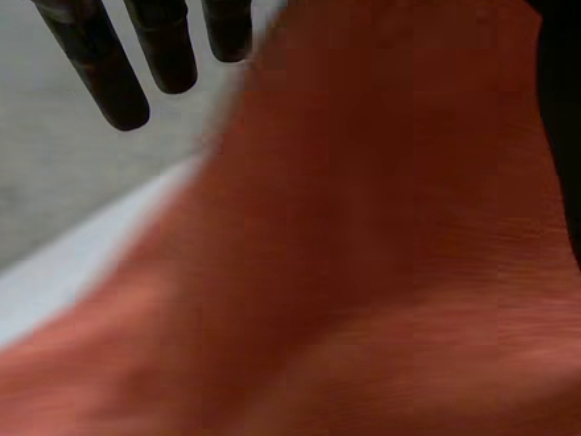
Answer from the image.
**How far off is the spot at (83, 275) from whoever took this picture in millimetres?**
460 millimeters

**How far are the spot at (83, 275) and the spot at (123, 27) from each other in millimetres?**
426 millimeters

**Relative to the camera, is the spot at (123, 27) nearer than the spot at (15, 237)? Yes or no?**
no

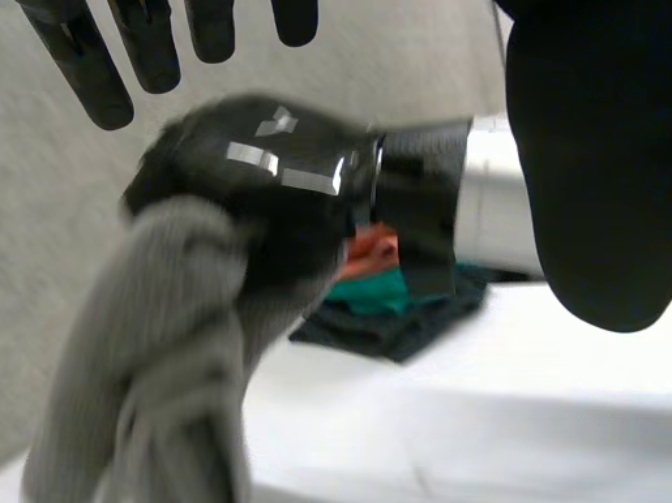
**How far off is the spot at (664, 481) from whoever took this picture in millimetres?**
363 millimeters

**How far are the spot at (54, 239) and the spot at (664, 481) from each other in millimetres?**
715 millimeters

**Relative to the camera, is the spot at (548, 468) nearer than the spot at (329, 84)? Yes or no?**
yes

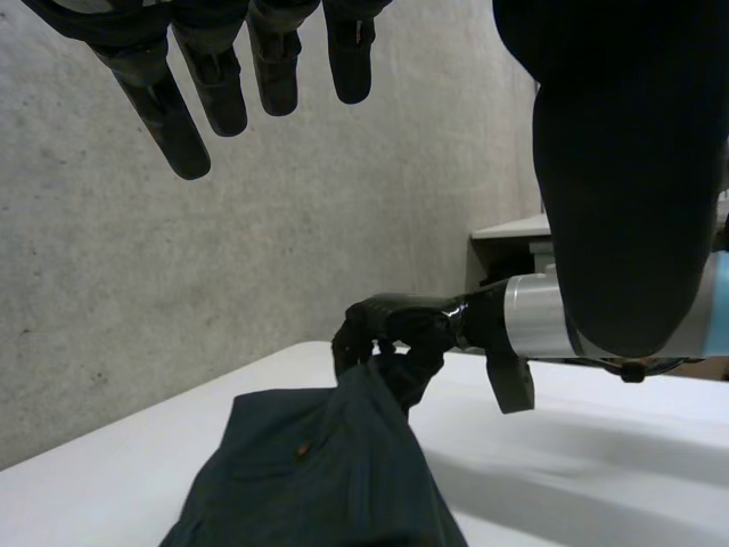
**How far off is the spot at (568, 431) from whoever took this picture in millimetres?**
501 millimeters

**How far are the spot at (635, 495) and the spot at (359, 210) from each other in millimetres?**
924 millimeters

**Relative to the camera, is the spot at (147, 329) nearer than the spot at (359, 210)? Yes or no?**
yes

